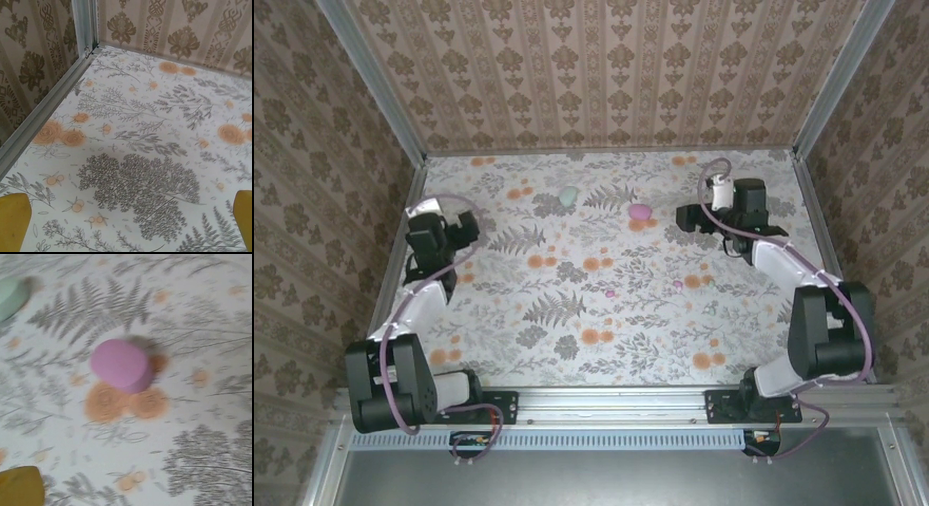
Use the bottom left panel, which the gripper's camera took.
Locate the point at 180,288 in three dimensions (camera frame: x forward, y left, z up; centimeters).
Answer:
(31.1, -5.7, 9.7)

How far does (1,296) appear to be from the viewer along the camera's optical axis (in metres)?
0.381

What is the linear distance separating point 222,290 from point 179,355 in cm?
8.2

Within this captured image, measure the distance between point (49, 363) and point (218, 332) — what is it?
18.2cm

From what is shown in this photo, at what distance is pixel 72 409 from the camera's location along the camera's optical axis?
29.8 cm

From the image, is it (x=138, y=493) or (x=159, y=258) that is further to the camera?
(x=159, y=258)

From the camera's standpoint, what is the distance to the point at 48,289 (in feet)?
1.293

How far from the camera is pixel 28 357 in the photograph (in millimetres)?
354

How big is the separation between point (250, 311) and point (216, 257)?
84mm

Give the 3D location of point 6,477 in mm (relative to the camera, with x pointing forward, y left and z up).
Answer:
(88, 32, -26)

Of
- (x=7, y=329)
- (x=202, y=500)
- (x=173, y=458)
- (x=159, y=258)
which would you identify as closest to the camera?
(x=202, y=500)

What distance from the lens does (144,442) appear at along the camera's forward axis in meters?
0.254

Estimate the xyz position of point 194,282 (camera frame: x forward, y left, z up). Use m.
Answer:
(0.306, -0.072, 0.103)

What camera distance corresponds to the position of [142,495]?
0.776ft

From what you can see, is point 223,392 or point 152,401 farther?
point 152,401

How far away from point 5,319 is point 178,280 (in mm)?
222

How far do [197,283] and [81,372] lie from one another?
5.96 inches

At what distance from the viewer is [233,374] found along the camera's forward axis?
0.809 feet

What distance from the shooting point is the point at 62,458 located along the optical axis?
0.280m

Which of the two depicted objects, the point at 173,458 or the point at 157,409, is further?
the point at 157,409

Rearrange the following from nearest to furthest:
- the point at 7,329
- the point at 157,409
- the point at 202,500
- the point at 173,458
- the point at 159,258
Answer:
the point at 202,500 < the point at 173,458 < the point at 157,409 < the point at 159,258 < the point at 7,329

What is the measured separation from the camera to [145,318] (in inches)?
12.27
